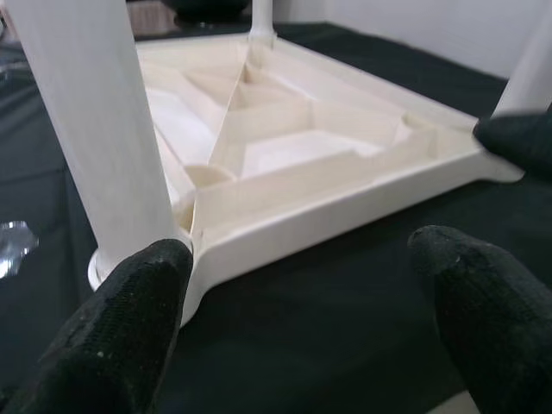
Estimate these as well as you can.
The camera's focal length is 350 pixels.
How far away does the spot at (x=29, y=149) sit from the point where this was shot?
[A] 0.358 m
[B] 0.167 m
[A]
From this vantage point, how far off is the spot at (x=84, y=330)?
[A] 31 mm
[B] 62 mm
[B]
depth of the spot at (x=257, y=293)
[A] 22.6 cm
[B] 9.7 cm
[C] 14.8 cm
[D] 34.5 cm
[A]
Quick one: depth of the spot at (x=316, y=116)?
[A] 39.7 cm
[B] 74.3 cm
[A]
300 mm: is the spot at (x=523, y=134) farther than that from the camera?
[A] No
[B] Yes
[A]
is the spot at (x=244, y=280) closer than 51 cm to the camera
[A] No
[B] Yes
[B]
